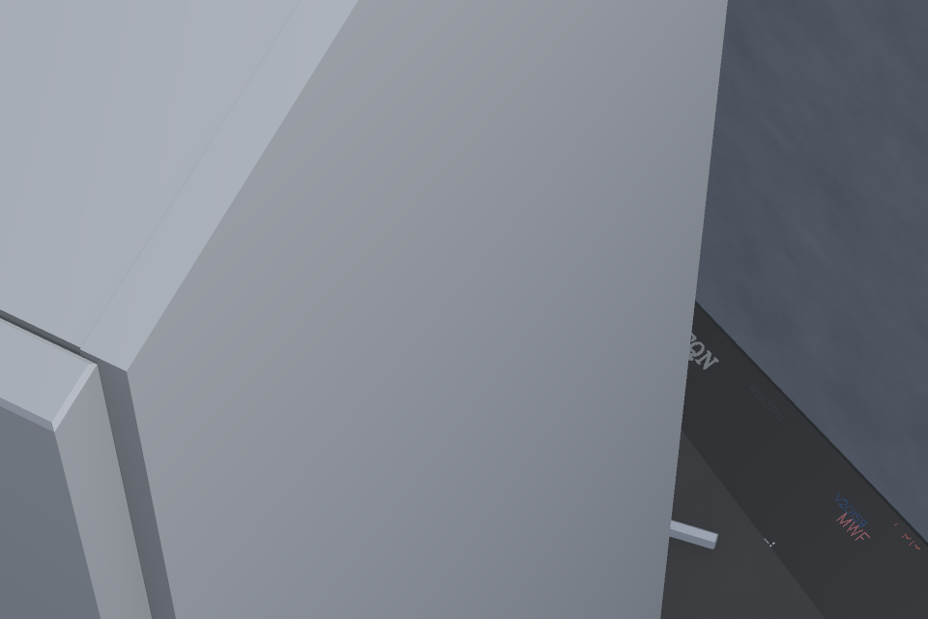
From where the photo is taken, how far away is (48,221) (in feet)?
2.035

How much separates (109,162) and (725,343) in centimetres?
82.6

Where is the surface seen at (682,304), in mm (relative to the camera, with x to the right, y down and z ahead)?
(64, -2, 1080)

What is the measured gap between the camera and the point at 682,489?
4.611 ft

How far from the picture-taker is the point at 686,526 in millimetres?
1392

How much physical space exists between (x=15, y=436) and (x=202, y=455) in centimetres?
6.3

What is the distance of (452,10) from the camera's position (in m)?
0.700

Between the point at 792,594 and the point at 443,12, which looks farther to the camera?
the point at 792,594

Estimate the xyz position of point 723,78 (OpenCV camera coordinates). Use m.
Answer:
(0.145, -0.128, 2.047)

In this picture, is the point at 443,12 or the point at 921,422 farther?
the point at 921,422

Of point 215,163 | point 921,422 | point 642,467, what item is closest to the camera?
point 215,163

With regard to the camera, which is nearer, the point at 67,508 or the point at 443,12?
the point at 67,508

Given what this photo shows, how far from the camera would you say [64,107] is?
63.0cm

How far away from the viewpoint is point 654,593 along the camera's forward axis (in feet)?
4.197

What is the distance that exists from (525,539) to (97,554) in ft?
1.183

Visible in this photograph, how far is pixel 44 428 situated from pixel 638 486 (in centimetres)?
55.7

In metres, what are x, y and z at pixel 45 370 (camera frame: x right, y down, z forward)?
(-0.069, 0.010, 0.607)

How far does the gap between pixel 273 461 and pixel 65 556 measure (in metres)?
0.074

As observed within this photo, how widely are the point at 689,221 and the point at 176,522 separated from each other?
0.381 metres

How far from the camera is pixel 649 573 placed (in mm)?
1246

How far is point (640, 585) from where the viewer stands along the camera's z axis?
4.068 feet

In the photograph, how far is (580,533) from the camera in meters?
1.085

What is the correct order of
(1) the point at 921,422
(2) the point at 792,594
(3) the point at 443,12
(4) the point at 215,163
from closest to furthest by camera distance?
1. (4) the point at 215,163
2. (3) the point at 443,12
3. (2) the point at 792,594
4. (1) the point at 921,422
